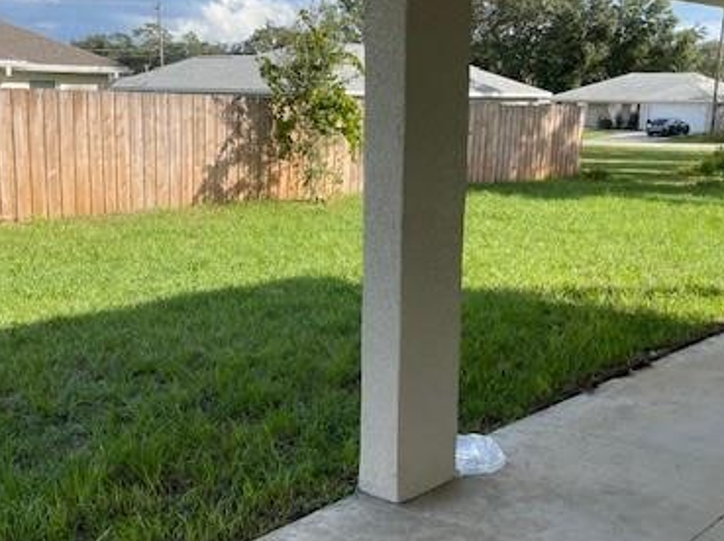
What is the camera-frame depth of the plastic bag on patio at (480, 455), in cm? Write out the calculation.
Opposite edges: (454, 455), (506, 456)
Real span parallel to the image plane ≈ 22.9 cm
Span in pixels = √((506 - 454)² + (456 - 455)²) = 52 px
Focal length ≈ 920 px
Distance from the camera = focal length × real span / span in pixels = 920 × 22.9 / 52 = 405.2 cm
